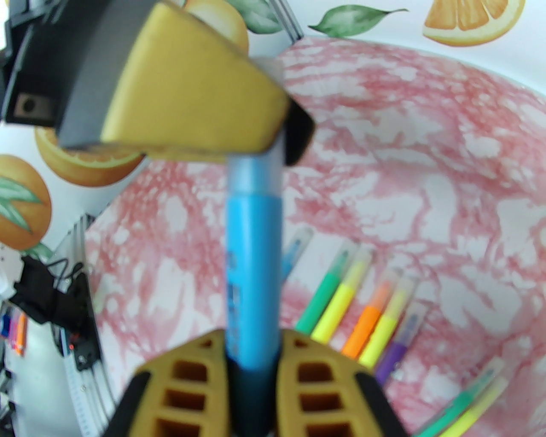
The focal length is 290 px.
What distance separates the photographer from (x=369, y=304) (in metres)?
0.207

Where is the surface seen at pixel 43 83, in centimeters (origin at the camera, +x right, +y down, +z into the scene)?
(-7.7, -4.4, 7.2)

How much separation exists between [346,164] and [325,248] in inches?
4.19

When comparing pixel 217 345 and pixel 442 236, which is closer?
pixel 217 345

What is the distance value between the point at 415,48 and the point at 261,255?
551mm

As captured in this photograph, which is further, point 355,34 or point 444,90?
point 355,34

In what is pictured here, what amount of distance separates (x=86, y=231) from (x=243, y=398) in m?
0.618

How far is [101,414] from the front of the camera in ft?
0.848

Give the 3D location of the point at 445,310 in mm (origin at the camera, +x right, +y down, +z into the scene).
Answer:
(153, 84, 177)

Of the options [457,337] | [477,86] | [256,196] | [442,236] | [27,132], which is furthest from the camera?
[27,132]

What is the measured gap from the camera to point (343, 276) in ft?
0.771

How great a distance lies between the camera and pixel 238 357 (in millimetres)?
66

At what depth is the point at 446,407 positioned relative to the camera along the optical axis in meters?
0.128

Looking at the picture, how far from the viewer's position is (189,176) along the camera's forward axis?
460 millimetres

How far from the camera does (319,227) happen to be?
0.286 m

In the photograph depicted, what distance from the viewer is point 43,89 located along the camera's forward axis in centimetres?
7.5

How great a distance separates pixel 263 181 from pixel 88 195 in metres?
0.676

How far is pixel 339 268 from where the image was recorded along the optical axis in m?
0.242

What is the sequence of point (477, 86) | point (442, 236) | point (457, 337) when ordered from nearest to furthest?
point (457, 337) → point (442, 236) → point (477, 86)

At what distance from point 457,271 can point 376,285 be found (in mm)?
76

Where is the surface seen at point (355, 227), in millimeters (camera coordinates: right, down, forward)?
(97, 20, 266)

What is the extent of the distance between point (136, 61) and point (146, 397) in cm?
7.2

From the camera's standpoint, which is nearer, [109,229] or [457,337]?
[457,337]
